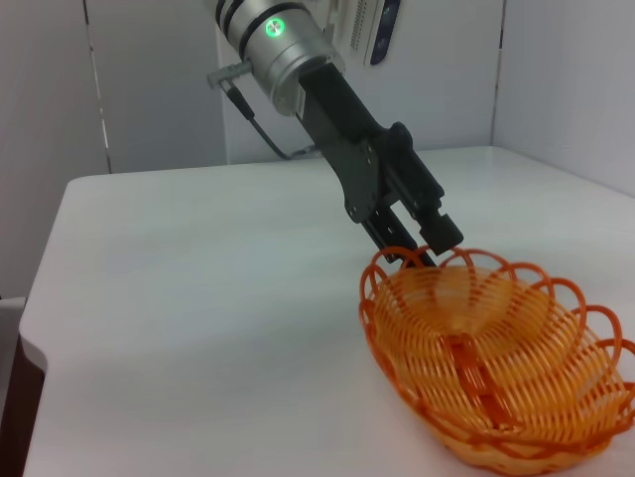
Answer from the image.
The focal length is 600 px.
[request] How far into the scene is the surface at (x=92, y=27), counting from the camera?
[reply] approx. 100.1 cm
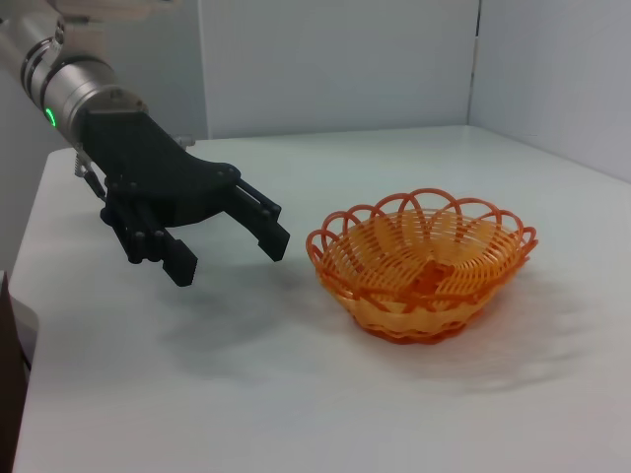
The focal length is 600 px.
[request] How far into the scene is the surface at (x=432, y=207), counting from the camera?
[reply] approx. 57.4 cm
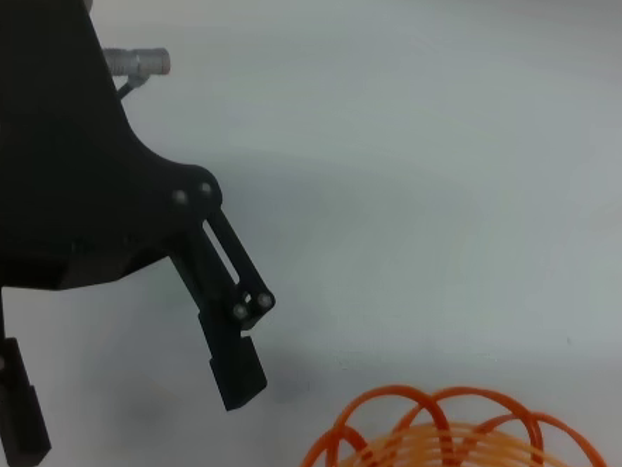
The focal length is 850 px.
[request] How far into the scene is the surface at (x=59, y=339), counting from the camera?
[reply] approx. 34.8 cm
